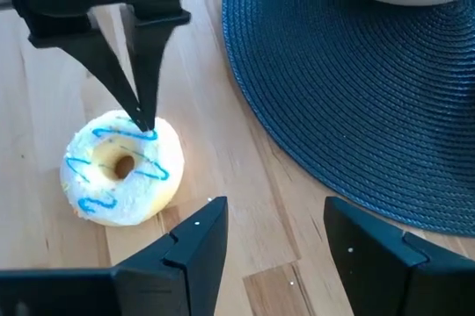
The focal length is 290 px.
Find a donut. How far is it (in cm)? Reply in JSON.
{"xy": [122, 165], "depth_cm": 21.0}
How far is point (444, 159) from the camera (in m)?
0.21
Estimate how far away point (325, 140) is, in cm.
21.7
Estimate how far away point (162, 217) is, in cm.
21.4
